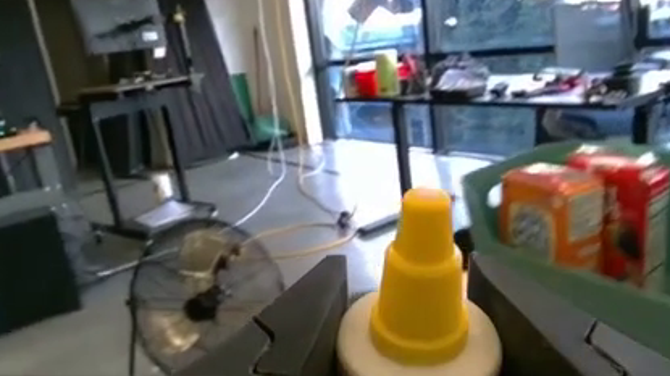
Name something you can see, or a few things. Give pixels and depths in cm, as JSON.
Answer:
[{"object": "orange bottle", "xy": [418, 315], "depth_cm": 7.8}]

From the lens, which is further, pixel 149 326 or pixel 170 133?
pixel 170 133

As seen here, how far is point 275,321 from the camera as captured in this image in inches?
2.94

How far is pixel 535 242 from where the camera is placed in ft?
1.35

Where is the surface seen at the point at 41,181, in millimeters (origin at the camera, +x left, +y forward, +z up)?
(1480, 2685, 32)

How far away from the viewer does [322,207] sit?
351.2 cm

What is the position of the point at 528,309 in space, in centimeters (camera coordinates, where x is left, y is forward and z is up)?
(-2.9, 7.8, -1.8)

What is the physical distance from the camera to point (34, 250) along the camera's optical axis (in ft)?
7.86

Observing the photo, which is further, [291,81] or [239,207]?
[291,81]

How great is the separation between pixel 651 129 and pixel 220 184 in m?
3.32

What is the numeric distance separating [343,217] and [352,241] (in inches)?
14.50

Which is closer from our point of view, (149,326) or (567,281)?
(567,281)

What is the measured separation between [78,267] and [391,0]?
10.149 feet

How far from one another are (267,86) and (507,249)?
17.200ft

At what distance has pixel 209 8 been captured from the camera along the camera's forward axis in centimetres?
495.3

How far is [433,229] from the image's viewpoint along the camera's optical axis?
0.08m

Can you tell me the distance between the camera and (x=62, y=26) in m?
4.20

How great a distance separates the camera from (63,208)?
2593 millimetres
